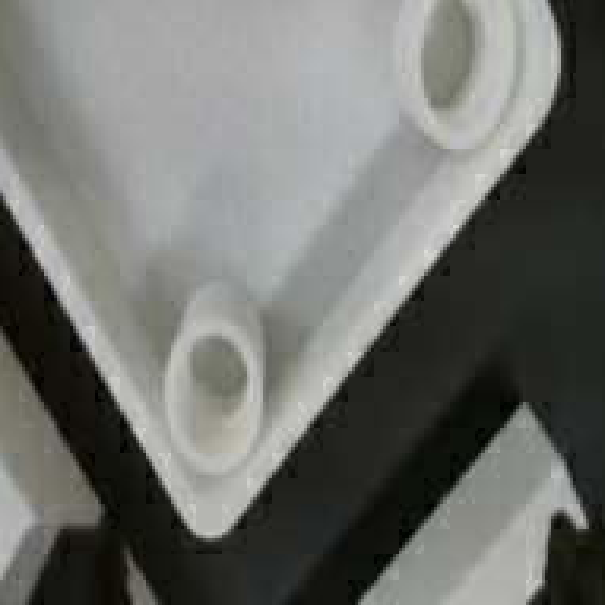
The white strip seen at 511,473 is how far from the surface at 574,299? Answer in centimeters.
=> 4.8
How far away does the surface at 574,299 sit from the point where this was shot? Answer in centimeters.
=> 20.1
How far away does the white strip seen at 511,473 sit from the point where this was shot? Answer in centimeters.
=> 19.4
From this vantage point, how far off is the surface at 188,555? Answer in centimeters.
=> 21.3
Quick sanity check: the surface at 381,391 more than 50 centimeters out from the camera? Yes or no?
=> No
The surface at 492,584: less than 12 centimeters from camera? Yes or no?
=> No
